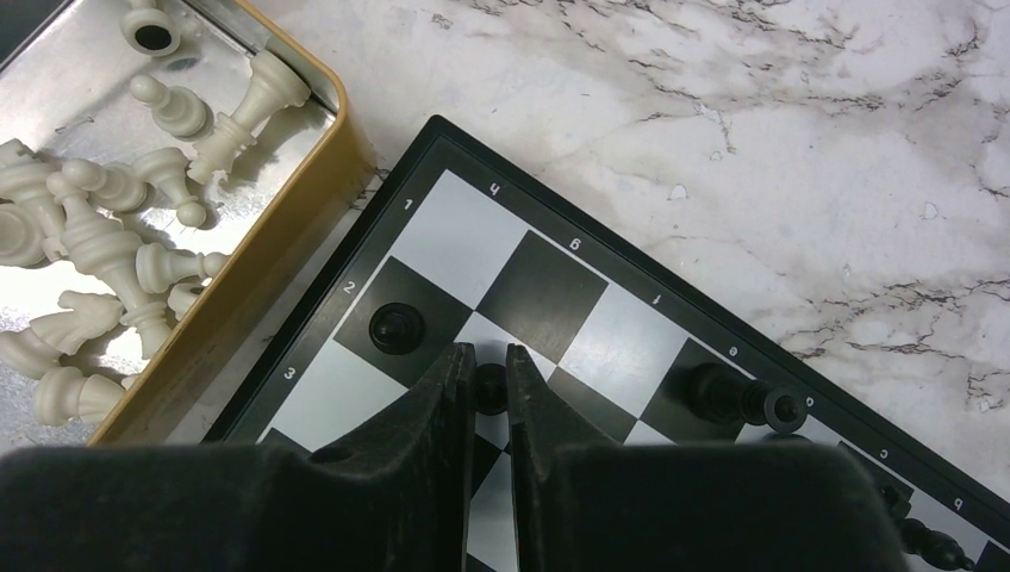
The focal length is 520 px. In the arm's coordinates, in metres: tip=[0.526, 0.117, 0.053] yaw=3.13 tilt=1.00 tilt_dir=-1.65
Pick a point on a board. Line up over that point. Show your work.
Board: at (472, 247)
Going straight down, the gripper lands at: (486, 354)
Error right in the picture ≈ -0.004 m
Error up in the picture ≈ 0.034 m
Picture right, in the arm's axes = (cos(yaw), sin(yaw)) = (cos(3.13), sin(3.13)) = (-1.000, 0.012)
Picture up, in the arm's axes = (-sin(yaw), cos(yaw)) = (-0.012, -1.000)
Move = error right · picture right + error up · picture up = -0.004 · (-1.000, 0.012) + 0.034 · (-0.012, -1.000) = (0.004, -0.034) m
Goal = tip + move = (0.526, 0.117) + (0.004, -0.034) = (0.530, 0.083) m
Distance to move = √(0.004² + (-0.034)²) = 0.034 m
Lined up before moving (within 0.02 m)? 0.034 ≥ 0.02, so no
